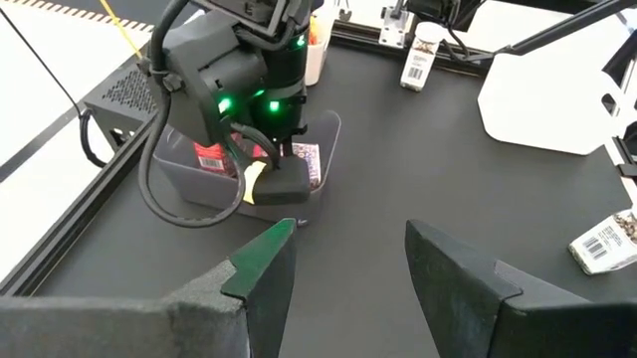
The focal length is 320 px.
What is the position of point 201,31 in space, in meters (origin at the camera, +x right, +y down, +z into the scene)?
(-0.077, -0.097, 0.206)

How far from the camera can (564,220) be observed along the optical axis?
1.444ft

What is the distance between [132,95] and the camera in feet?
3.030

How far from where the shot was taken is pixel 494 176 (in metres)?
0.481

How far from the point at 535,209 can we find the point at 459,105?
227mm

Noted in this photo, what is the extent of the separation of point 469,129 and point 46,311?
1.929ft

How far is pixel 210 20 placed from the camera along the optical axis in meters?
0.217

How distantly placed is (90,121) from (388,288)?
1329 millimetres

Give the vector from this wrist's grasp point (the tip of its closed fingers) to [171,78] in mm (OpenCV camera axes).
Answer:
(-106, -86, 96)

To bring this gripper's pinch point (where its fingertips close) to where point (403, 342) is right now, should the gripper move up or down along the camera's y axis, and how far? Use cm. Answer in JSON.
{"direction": "down", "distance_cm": 14.3}

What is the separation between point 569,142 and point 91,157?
150.6 cm

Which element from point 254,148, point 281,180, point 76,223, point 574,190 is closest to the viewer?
point 281,180

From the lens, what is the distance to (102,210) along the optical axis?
1.252 ft

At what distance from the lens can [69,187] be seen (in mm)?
1360

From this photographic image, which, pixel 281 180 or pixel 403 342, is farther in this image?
pixel 403 342

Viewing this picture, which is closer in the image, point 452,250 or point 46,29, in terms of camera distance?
point 452,250

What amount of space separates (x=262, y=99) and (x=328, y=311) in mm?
222

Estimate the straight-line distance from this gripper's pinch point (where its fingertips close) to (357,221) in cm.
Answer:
30.3

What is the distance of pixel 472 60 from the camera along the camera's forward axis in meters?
0.636

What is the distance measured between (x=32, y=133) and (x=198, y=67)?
1.874 metres

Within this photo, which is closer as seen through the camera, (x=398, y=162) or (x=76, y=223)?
(x=76, y=223)

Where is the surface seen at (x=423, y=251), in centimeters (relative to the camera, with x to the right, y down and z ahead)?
(2.9, 1.9, 9.1)

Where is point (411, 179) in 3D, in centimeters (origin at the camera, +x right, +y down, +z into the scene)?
(12.9, -0.4, 46.1)

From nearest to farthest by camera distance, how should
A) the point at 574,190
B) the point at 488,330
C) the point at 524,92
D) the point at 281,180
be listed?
the point at 488,330 → the point at 281,180 → the point at 574,190 → the point at 524,92

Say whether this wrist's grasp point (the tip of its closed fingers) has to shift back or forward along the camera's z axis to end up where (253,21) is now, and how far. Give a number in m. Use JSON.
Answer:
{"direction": "forward", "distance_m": 0.103}

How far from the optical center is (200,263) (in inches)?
13.97

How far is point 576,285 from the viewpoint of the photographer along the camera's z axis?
1.248ft
